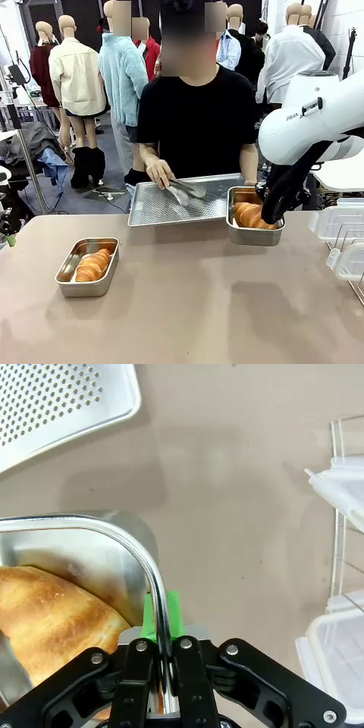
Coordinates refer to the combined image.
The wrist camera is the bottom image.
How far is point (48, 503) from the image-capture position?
11.29 inches

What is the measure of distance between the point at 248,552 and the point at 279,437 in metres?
0.125

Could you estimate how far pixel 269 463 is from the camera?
0.863 feet

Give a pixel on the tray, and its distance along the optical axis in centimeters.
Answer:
[27, 417], 25.7 centimeters

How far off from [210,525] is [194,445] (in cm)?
8.3

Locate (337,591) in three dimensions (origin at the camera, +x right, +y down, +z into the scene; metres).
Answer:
(0.188, 0.054, 0.292)

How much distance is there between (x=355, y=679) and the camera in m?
0.202

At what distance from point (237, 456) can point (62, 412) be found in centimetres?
19.3

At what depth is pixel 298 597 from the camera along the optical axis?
0.299 metres

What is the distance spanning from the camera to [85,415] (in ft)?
0.849

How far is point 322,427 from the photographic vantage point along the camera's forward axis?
0.248 metres

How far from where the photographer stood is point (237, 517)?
0.918 ft

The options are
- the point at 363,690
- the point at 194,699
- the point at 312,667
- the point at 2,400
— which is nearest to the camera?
the point at 194,699

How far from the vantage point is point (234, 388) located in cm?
24.5

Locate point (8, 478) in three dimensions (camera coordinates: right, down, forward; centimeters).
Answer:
(-20.9, -8.4, 28.1)

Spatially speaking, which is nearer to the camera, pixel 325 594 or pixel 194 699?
pixel 194 699

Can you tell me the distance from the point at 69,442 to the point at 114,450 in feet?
0.179

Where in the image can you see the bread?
(54, 618)

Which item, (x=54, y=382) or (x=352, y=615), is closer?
(x=54, y=382)
